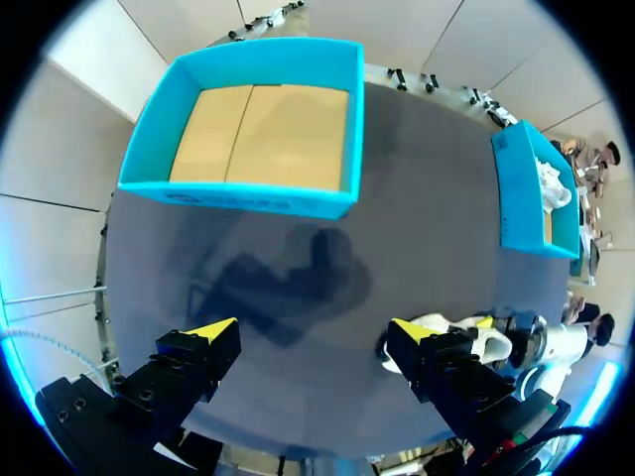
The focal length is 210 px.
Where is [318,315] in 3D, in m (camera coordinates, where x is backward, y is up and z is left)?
(-0.355, -0.128, -0.006)

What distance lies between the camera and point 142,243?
0.354 m

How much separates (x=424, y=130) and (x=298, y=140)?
0.275 m

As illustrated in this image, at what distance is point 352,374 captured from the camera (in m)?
0.352

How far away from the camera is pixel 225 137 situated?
1.169 feet

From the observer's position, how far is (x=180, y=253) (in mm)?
355

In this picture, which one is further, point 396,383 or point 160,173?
point 396,383

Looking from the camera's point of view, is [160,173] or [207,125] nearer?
[160,173]

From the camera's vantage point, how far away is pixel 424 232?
0.360m

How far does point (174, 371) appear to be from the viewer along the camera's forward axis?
2.08 inches

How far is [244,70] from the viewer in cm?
31.1

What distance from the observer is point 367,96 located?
1.203 feet

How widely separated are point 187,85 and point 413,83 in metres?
1.682

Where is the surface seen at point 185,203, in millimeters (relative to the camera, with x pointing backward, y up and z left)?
(-342, 75, 250)

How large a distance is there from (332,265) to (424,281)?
180 mm

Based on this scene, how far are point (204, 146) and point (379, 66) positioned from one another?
165.9 cm

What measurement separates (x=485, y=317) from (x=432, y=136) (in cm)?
41.4

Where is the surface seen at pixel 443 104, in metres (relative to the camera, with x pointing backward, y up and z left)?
(-1.196, 1.124, -1.035)

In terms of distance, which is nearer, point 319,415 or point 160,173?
point 160,173

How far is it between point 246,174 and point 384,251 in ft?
0.933

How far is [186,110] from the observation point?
337mm
